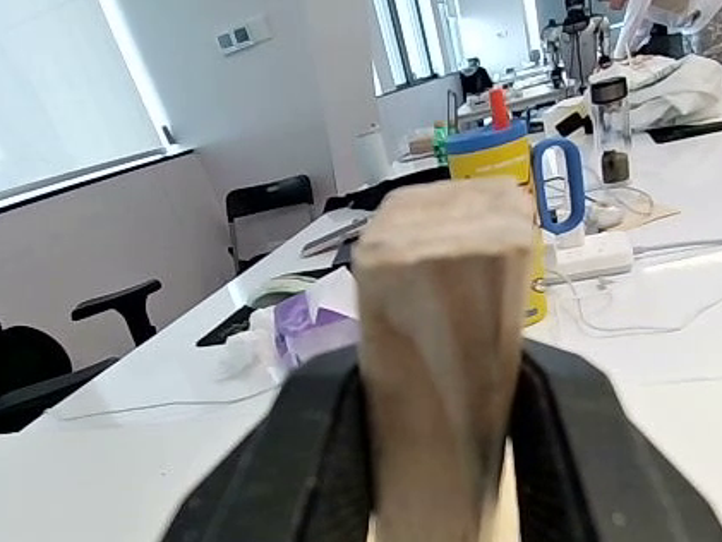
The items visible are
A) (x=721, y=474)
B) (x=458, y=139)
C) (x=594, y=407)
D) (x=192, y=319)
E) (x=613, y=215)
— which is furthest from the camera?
(x=192, y=319)

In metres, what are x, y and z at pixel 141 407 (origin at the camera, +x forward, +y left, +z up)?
(0.648, 0.261, -0.165)

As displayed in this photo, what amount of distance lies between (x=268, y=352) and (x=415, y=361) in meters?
0.630

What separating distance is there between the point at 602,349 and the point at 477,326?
44.1 centimetres

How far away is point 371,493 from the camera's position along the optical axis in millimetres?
83

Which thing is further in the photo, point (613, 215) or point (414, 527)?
point (613, 215)

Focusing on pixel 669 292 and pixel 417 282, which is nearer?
pixel 417 282

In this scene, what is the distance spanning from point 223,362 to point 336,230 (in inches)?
21.67

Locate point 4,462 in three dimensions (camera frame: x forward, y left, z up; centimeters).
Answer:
(61.3, 39.4, -21.5)

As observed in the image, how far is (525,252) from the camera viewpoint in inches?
2.69

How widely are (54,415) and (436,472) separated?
75.2 cm

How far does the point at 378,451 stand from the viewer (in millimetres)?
80

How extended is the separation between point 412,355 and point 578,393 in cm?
2.4

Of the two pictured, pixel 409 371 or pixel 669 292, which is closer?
pixel 409 371

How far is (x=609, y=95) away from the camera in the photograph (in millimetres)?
905

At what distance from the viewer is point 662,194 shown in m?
0.813

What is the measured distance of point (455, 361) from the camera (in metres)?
0.073

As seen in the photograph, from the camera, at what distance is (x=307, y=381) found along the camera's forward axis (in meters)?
0.076

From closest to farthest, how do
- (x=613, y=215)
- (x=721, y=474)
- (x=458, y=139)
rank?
(x=721, y=474) < (x=458, y=139) < (x=613, y=215)

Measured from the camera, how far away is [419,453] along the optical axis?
7.9 centimetres

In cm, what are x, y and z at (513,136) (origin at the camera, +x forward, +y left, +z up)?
(48.8, -14.2, 12.4)

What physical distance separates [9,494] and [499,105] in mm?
609

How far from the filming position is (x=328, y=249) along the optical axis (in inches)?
43.88
